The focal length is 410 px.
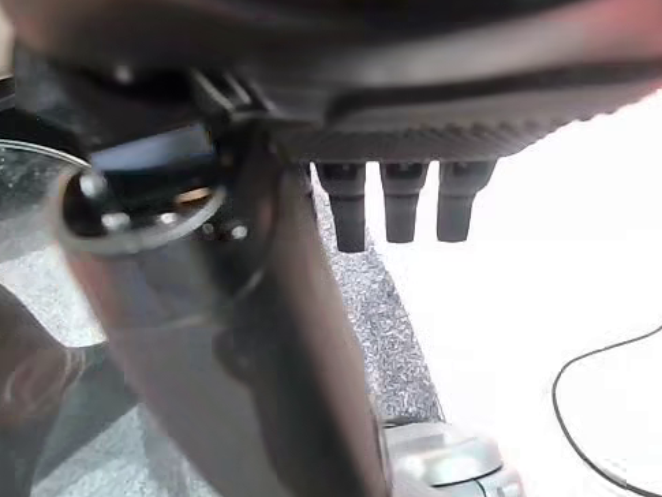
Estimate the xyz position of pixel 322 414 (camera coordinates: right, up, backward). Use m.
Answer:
(-0.002, -0.031, -0.075)

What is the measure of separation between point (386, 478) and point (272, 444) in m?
0.042

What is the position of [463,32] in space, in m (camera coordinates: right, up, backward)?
(0.014, 0.022, -0.043)

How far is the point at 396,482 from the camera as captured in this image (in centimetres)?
12.7

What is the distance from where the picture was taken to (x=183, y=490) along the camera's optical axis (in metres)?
0.262

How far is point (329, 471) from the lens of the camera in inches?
3.25

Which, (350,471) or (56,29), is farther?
(350,471)

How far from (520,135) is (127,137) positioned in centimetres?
5.4

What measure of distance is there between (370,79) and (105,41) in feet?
0.093

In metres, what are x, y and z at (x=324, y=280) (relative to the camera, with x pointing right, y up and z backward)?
(-0.001, -0.006, -0.070)

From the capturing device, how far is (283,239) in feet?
0.201

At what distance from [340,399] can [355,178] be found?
0.223 ft

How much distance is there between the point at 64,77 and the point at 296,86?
0.085 feet

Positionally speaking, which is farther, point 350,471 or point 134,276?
point 350,471

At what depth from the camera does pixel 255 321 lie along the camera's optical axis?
0.201ft

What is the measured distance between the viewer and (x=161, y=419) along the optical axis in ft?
0.233

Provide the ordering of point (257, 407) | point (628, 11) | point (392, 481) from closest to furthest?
point (628, 11)
point (257, 407)
point (392, 481)

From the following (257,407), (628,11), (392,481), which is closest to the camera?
(628,11)

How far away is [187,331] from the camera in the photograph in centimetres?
6.0

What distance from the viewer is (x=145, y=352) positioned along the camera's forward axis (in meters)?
0.062

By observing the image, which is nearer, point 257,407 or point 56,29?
point 56,29

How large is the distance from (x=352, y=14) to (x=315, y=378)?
0.054 m

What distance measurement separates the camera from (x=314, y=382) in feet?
0.233
